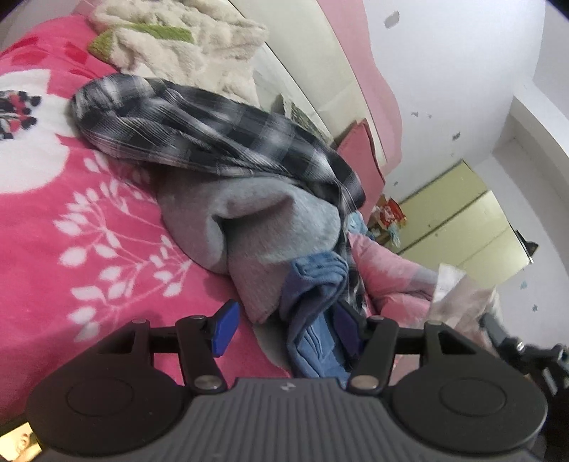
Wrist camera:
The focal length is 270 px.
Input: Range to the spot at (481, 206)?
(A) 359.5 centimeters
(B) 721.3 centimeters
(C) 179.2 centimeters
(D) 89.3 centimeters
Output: C
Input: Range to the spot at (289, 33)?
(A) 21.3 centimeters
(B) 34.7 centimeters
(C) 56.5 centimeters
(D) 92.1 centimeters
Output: C
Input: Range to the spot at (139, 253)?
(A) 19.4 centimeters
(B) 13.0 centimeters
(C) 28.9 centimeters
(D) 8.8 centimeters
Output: A
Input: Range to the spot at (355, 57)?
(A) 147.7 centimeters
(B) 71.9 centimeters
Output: B
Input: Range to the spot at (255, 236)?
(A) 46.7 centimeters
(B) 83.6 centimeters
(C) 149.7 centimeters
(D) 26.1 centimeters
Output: D
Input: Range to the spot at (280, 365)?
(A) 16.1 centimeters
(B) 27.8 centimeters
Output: B
